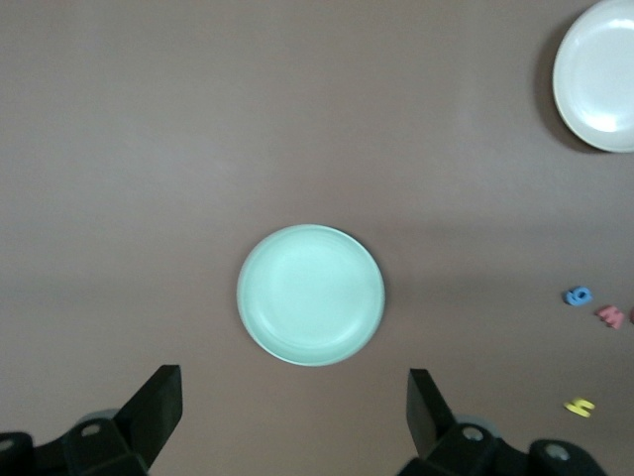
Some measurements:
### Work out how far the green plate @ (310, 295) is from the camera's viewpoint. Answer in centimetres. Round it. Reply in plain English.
Along the camera's viewing axis, the green plate @ (310, 295) is 55 centimetres out.

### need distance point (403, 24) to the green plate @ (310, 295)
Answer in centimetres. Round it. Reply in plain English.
Straight-line distance, point (403, 24) to the green plate @ (310, 295): 39 centimetres.

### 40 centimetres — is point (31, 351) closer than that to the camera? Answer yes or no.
no

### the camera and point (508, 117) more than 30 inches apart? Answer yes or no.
no

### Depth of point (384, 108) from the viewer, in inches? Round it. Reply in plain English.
Point (384, 108) has a depth from the camera of 21 inches.

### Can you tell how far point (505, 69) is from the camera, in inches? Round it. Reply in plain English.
From the lens, point (505, 69) is about 21 inches away.

